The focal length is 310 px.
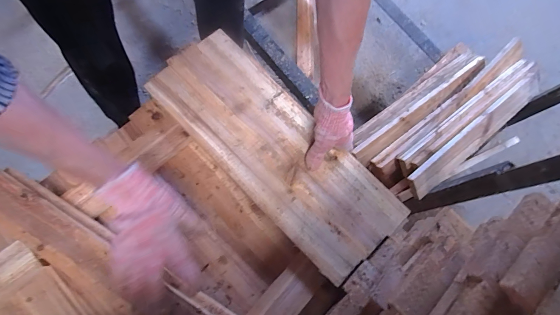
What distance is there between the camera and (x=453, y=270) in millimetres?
385

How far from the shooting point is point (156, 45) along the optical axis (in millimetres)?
1100

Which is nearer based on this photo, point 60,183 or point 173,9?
point 60,183

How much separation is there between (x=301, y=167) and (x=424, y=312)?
11.20 inches

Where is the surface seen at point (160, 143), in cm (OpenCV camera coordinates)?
(-21.6, -2.5, 56.6)

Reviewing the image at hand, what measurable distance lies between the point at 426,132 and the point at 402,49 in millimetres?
558

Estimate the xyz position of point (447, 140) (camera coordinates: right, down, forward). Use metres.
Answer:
(0.422, -0.042, 0.785)

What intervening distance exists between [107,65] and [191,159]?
23.2 centimetres

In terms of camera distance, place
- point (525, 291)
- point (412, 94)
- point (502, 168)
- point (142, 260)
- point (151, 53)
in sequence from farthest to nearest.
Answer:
point (151, 53) > point (412, 94) > point (502, 168) > point (142, 260) > point (525, 291)

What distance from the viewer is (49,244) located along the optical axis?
46.2cm

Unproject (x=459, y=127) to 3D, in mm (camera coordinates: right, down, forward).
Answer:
(459, -77, 798)

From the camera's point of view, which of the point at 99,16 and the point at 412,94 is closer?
the point at 99,16

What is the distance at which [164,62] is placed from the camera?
1101 mm

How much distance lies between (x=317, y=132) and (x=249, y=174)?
136 millimetres

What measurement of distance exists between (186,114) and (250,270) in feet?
0.97

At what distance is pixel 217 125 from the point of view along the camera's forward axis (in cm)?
56.1

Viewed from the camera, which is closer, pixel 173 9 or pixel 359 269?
pixel 359 269

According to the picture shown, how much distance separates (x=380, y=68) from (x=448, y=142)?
52.4cm

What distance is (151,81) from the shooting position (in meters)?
0.57

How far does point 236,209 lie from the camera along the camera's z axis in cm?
56.1

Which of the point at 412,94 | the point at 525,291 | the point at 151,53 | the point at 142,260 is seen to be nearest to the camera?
the point at 525,291

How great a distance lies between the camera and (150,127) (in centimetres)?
57.8

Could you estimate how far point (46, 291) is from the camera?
0.50 m
